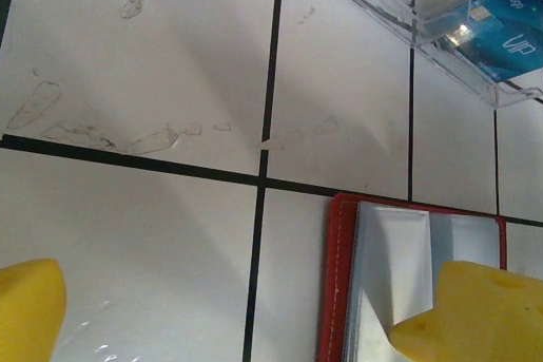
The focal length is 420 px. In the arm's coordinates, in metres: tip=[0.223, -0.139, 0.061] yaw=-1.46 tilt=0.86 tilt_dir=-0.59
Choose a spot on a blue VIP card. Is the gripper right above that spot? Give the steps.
Blue VIP card: at (524, 32)
Going straight down, the gripper lands at: (149, 254)
Gap right in the image ≈ 0.204 m
Gap up in the image ≈ 0.110 m
Image right, in the arm's axes = (cos(yaw), sin(yaw)) = (cos(-1.46), sin(-1.46)) = (0.111, -0.994)
Image up, in the arm's axes = (-sin(yaw), cos(yaw)) = (0.994, 0.111)
Move = gap right · image right + gap up · image up = 0.204 · (0.111, -0.994) + 0.110 · (0.994, 0.111) = (0.132, -0.191) m
New position = tip + move = (0.223, -0.139) + (0.132, -0.191) = (0.355, -0.330) m
Distance to move = √(0.132² + (-0.191)²) = 0.232 m
Lined up (within 0.02 m)? 0.232 ≥ 0.02, so no
